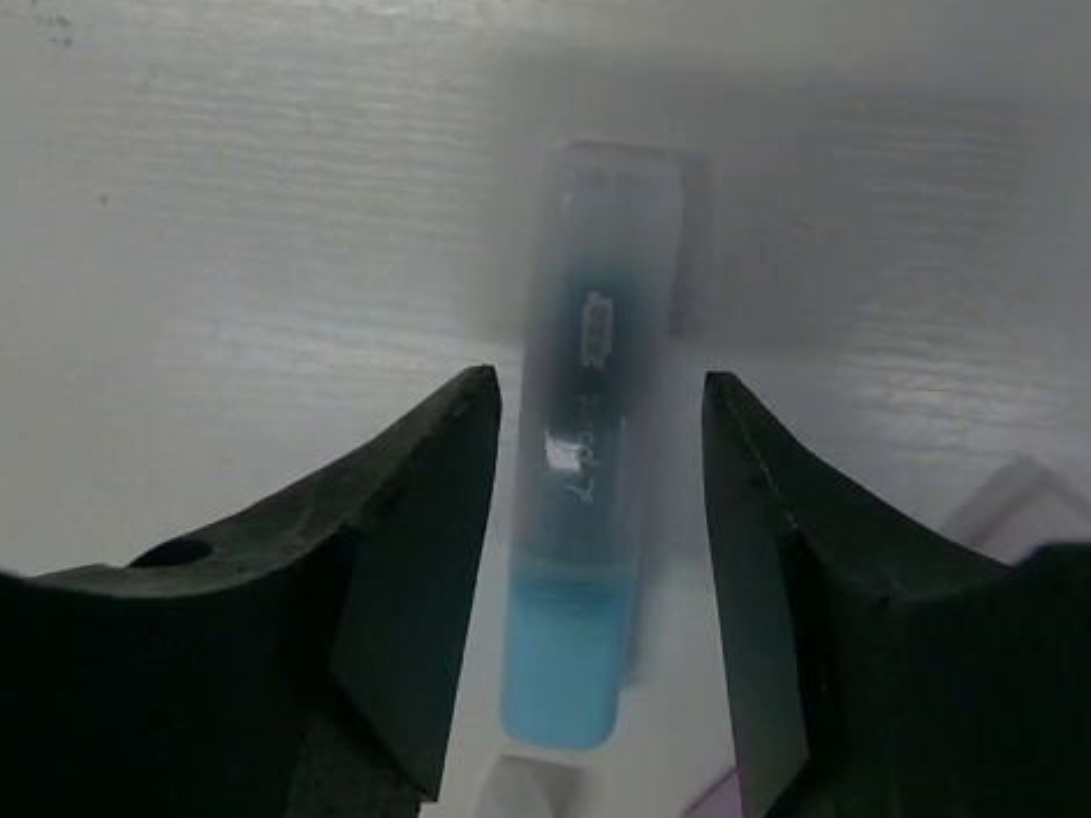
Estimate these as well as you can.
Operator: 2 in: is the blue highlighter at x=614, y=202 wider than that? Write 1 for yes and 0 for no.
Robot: 0
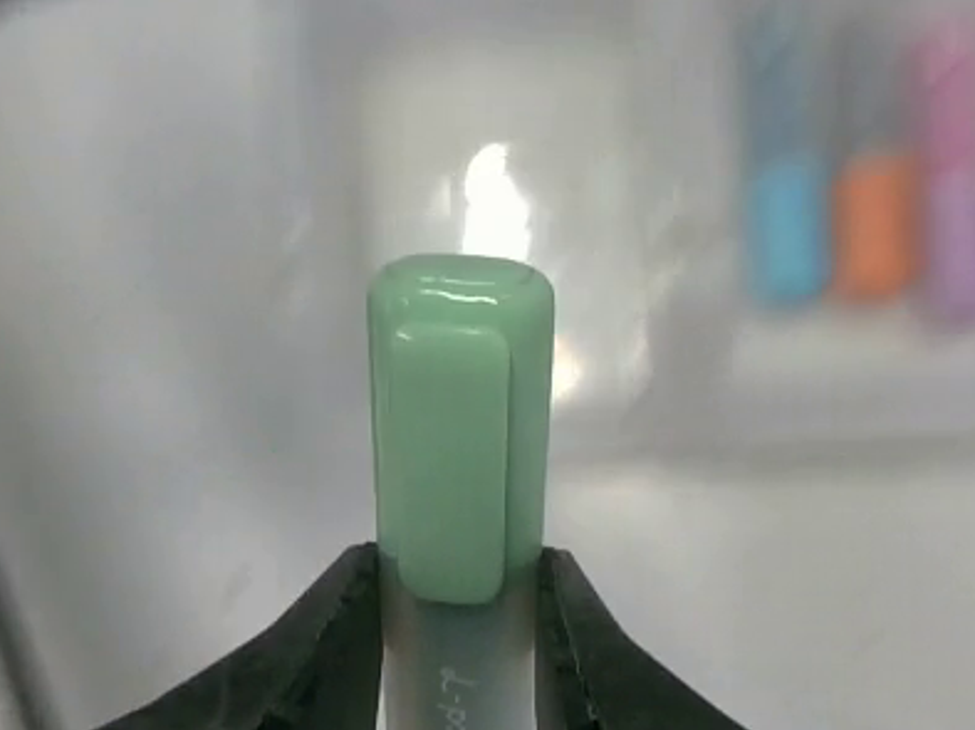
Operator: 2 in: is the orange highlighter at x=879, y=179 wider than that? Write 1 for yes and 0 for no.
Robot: 0
